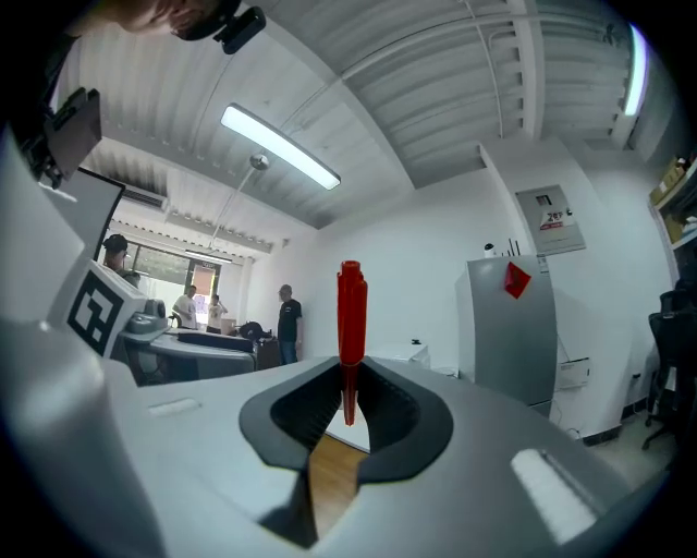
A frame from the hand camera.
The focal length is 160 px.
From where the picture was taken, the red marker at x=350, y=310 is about 8cm away.
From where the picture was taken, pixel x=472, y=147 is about 122cm away.
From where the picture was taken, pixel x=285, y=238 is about 344cm away.
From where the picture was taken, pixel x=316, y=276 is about 253cm away.
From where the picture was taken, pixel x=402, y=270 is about 166cm away.
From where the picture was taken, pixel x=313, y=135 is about 130cm away.
